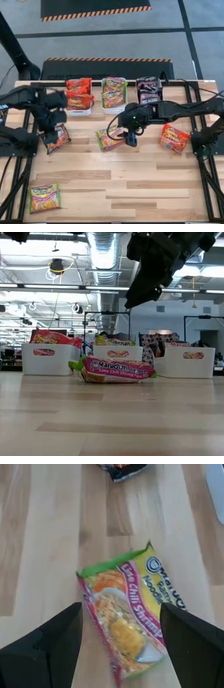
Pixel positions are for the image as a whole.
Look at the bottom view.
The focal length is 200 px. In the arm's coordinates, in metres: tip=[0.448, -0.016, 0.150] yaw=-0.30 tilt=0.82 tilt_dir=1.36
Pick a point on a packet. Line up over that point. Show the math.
Packet: at (129, 613)
Spot straight below the gripper: (124, 642)
Offset right in the image ≈ 0.008 m
Offset up in the image ≈ 0.030 m
Image right, in the arm's axes = (cos(yaw), sin(yaw)) = (cos(-0.30), sin(-0.30)) = (0.955, -0.296)
Image up, in the arm's axes = (-sin(yaw), cos(yaw)) = (0.296, 0.955)
Move = offset right × image right + offset up × image up = 0.008 × (0.955, -0.296) + 0.030 × (0.296, 0.955) = (0.017, 0.026) m
Goal = tip + move = (0.448, -0.016) + (0.017, 0.026) = (0.465, 0.010) m
Length of the move = √(0.017² + 0.026²) = 0.031 m
Already lined up (within 0.02 m)? 0.031 ≥ 0.02, so no
